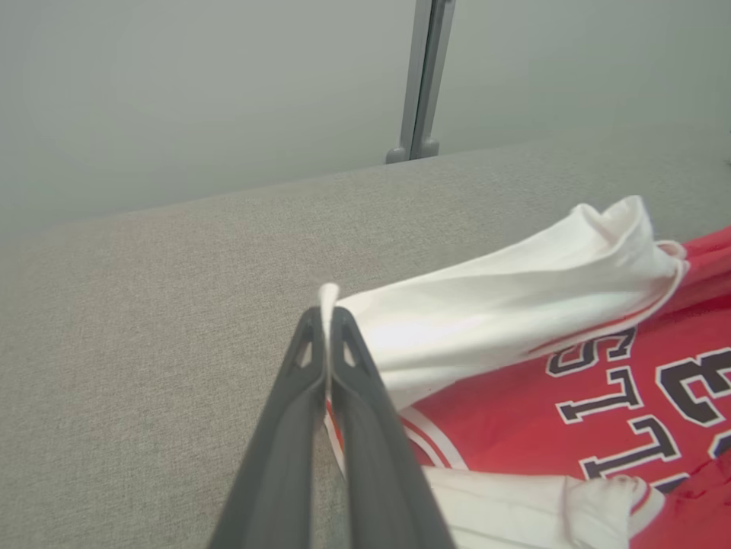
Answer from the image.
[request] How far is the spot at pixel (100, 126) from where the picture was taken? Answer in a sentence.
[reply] The distance from the camera to the spot at pixel (100, 126) comes out to 509mm.
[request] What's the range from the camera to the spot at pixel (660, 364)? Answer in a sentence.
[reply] Looking through the camera, the spot at pixel (660, 364) is about 247mm away.
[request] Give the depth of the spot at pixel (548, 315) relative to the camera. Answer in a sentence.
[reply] Seen from the camera, the spot at pixel (548, 315) lies at a depth of 145mm.
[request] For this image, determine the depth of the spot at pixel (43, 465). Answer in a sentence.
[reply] From the look of it, the spot at pixel (43, 465) is 187mm from the camera.
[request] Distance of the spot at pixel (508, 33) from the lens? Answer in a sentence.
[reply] Relative to the camera, the spot at pixel (508, 33) sits at a depth of 673mm.
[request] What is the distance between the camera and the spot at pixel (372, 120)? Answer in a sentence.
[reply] Along the camera's viewing axis, the spot at pixel (372, 120) is 675mm out.
